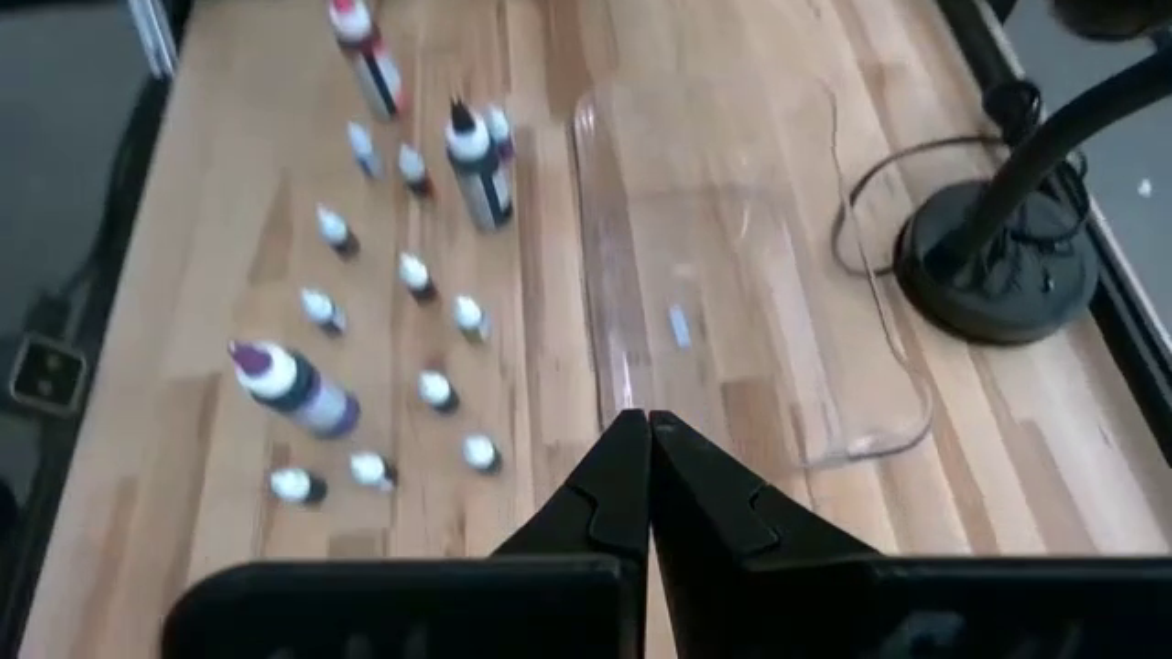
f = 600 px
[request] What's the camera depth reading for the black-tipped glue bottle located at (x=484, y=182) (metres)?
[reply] 0.413 metres
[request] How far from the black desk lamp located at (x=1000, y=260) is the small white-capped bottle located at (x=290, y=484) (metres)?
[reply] 0.490 metres
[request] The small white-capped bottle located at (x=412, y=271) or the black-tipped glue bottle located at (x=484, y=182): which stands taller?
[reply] the black-tipped glue bottle
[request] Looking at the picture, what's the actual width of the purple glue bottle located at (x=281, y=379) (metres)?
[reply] 0.032 metres
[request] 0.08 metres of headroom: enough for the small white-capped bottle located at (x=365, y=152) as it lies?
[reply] yes
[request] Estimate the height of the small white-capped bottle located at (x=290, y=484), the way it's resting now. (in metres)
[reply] 0.036 metres
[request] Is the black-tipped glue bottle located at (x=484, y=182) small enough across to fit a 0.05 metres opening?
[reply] yes
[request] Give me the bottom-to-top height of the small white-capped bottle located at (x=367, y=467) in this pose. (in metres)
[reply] 0.036 metres
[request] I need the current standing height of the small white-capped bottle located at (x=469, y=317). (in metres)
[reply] 0.039 metres
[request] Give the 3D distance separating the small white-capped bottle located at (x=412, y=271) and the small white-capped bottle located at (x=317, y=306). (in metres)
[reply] 0.067 metres
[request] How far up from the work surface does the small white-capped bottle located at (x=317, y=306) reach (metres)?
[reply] 0.041 metres
